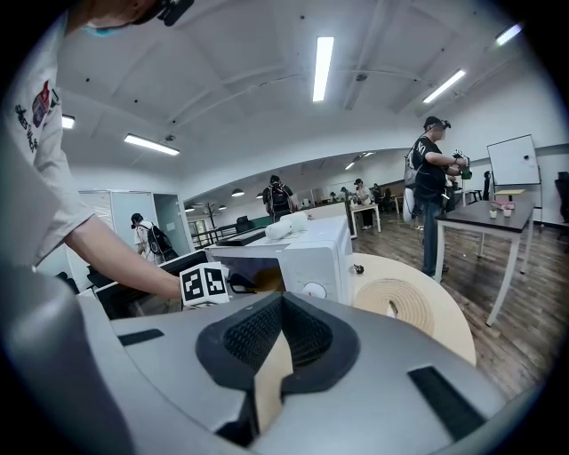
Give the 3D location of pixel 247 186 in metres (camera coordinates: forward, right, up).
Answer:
(4.489, -1.236, 1.400)

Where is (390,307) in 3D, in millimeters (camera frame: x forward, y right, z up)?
(226, 240, -183)

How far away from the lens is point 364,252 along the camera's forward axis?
2371 mm

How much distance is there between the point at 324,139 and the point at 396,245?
9.477ft

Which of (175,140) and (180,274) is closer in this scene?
(180,274)

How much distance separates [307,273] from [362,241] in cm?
336.5

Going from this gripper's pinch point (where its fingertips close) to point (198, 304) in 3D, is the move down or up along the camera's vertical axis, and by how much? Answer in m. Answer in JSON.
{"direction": "down", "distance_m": 0.088}

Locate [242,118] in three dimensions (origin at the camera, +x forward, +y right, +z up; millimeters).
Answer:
(2881, -1067, 2817)

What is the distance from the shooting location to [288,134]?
2.977 m

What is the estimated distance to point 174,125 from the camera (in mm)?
2248

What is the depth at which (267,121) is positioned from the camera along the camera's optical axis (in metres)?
2.960

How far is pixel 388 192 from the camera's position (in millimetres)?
4620

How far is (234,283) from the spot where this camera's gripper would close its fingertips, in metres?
0.276

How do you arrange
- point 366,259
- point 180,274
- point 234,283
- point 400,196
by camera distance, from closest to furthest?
1. point 180,274
2. point 234,283
3. point 366,259
4. point 400,196

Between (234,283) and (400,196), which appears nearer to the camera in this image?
(234,283)

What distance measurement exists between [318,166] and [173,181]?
4.927m

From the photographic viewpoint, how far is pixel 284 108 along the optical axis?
2.815m

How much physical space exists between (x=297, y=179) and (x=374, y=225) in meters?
3.133

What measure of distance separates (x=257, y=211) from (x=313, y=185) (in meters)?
2.243

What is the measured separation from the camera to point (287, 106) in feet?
8.918

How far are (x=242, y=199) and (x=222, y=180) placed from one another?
126.7 cm

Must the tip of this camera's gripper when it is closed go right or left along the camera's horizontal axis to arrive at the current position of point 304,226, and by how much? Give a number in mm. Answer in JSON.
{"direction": "right", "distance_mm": 61}

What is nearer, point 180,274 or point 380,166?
point 180,274

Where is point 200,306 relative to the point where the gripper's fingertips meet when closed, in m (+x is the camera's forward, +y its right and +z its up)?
(0.102, -0.149, -0.097)

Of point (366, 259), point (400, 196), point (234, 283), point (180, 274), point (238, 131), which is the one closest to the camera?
point (180, 274)

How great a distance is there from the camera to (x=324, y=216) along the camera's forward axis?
310.8 centimetres

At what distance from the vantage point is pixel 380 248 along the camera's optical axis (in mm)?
2324
